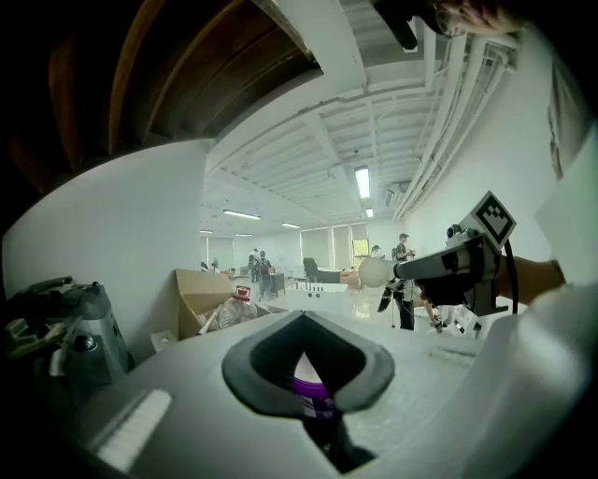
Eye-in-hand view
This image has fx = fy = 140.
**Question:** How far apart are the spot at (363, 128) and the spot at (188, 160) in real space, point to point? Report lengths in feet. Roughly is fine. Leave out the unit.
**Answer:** 6

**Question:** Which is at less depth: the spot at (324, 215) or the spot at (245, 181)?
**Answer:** spot at (245, 181)

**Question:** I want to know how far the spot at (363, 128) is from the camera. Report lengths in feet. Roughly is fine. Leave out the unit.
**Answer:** 4

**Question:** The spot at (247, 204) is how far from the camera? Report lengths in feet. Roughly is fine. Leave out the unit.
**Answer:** 11

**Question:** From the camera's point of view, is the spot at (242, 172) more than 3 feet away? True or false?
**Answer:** true

